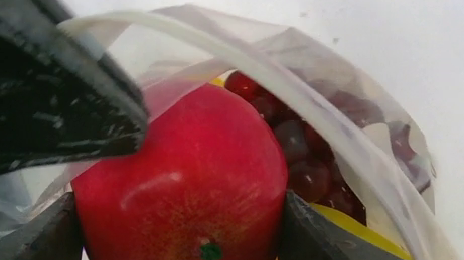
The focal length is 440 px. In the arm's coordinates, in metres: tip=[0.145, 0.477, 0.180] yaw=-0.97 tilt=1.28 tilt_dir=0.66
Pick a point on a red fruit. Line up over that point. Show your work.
Red fruit: pixel (181, 188)
Spot straight below the gripper: (181, 202)
Error right in the picture ≈ 0.008 m
Error up in the picture ≈ -0.006 m (as if seen from straight overhead; perspective puts the point's pixel above the landing spot)
Picture right, in the arm's axes = (cos(yaw), sin(yaw)) = (cos(-0.97), sin(-0.97)) = (0.565, -0.825)
Picture up, in the arm's axes = (-sin(yaw), cos(yaw)) = (0.825, 0.565)
Move = error right · picture right + error up · picture up = 0.008 · (0.565, -0.825) + (-0.006) · (0.825, 0.565) = (0.000, -0.010) m
Target = tip + move = (0.145, 0.477) + (0.000, -0.010) = (0.145, 0.467) m
Length of the move = √(0.000² + (-0.010)²) = 0.010 m
Lined up to begin with (within 0.02 m)? 0.010 < 0.02, so yes
